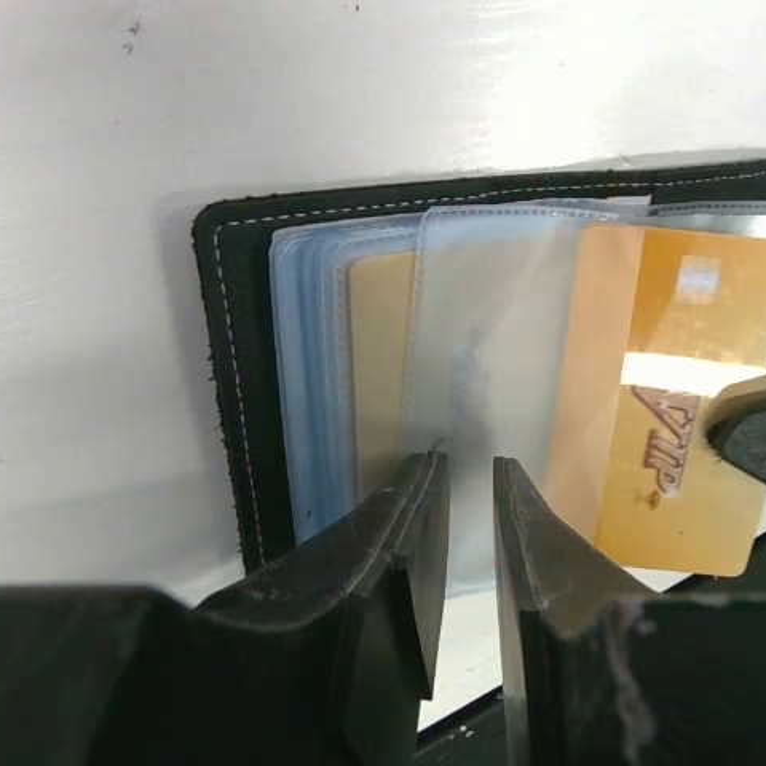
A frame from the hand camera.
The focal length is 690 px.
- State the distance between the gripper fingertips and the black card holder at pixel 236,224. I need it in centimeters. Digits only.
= 6.7
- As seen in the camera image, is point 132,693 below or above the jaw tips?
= below
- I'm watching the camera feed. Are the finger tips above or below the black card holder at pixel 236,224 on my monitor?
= below
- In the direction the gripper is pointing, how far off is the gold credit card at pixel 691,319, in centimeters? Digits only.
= 2.9
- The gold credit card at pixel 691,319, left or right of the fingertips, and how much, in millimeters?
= right 50
